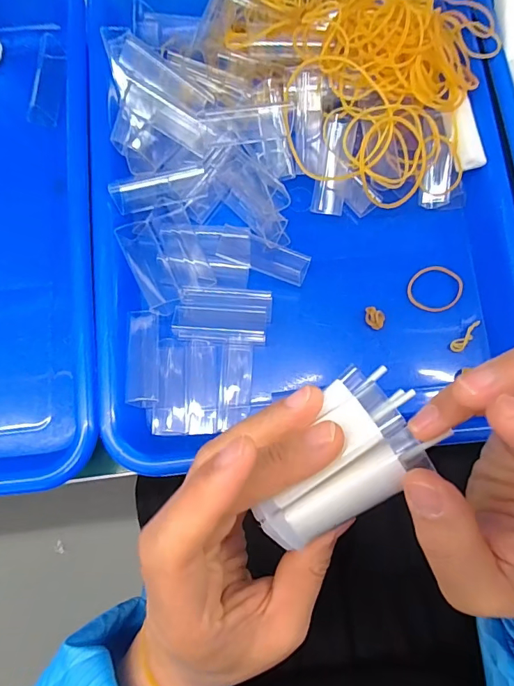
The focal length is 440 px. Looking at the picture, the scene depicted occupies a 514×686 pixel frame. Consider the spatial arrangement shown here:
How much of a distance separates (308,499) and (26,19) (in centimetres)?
36.5

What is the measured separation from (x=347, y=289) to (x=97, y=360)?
0.153 metres

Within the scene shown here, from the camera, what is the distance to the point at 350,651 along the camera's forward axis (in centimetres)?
26.6

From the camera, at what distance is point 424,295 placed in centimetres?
27.3

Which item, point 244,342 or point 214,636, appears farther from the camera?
point 244,342

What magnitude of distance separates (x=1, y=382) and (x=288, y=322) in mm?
176

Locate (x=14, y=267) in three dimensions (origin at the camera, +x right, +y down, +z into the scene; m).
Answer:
(-0.151, -0.046, 0.291)

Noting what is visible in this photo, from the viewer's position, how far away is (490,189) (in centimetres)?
27.3

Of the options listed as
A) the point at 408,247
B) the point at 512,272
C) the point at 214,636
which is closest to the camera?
the point at 214,636

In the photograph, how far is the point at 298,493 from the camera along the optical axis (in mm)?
149

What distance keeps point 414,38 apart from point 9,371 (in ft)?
0.999

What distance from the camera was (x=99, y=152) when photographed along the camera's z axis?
0.926 ft

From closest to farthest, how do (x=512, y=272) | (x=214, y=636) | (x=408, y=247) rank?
(x=214, y=636), (x=512, y=272), (x=408, y=247)

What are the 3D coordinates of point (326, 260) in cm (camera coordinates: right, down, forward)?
(4.6, -5.2, 28.3)

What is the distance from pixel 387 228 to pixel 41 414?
244 millimetres

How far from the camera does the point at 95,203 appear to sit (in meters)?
0.271

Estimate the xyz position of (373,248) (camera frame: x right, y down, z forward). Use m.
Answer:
(0.077, -0.061, 0.287)

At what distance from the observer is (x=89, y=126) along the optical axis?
287 mm

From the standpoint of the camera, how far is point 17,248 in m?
0.294

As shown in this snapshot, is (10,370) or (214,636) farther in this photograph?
(10,370)

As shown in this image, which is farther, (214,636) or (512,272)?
(512,272)

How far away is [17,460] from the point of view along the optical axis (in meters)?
0.256

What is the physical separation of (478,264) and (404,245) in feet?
0.156
